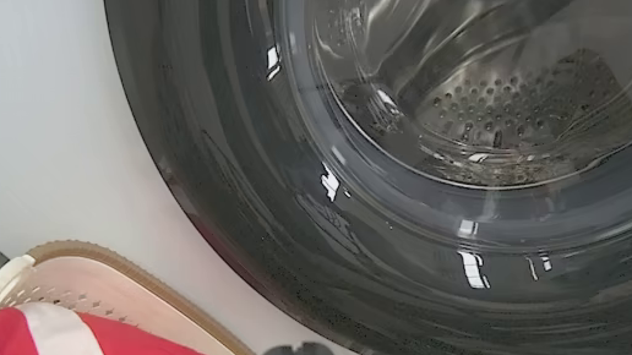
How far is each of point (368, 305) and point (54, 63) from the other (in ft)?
0.875

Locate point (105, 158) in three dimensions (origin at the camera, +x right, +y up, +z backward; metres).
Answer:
(-0.151, 0.012, -0.434)

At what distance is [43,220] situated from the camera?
0.473 meters

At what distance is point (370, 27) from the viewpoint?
390mm

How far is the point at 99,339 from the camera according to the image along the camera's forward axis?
37.6 centimetres

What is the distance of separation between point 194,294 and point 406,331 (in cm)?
17.5

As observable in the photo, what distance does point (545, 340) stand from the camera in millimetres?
400

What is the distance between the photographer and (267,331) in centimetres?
48.5

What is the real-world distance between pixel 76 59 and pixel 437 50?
0.766 feet

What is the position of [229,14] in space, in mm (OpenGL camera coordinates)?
(-50, 92, -359)

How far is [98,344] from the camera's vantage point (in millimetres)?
373

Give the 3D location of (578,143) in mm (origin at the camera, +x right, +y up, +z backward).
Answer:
(170, 21, -395)

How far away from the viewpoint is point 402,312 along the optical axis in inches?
16.24

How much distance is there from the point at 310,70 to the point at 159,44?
0.096 metres

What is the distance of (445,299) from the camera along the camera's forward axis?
406mm

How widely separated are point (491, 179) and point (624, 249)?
0.311 ft

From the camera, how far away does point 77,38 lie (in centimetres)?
39.4

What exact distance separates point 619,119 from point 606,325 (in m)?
0.134
